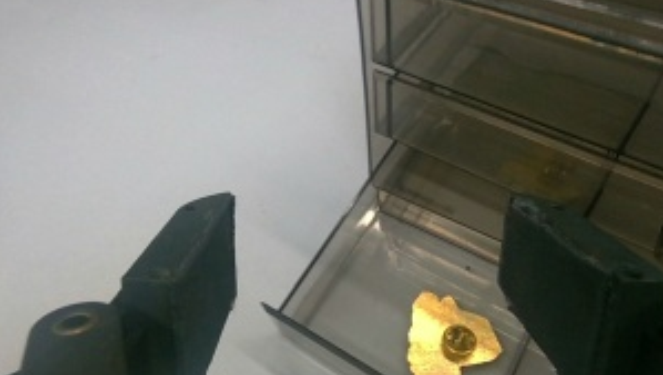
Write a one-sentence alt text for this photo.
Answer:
A robot gripper reaches towards an open drawer with a shiny gold item inside it.
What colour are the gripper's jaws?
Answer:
Black or very dark grey
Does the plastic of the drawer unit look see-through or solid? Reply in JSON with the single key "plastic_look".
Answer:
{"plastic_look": "see-through"}
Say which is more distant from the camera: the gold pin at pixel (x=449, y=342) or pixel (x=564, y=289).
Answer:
The gold pin at pixel (x=449, y=342).
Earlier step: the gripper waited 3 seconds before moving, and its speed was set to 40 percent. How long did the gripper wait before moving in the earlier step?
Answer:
The gripper waited 3 seconds before moving.
